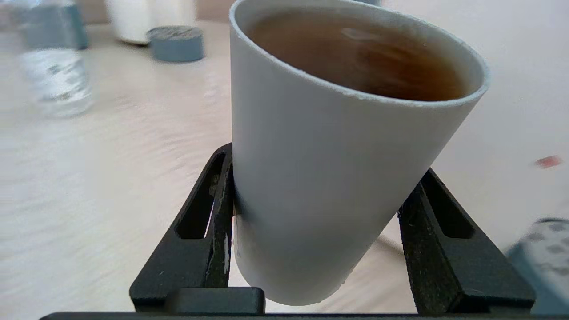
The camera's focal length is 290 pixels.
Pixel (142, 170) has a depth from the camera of 13.4 inches.
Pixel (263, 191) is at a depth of 3.1 inches.
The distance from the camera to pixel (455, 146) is 7.9 inches.
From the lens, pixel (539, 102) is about 6.6 inches away.
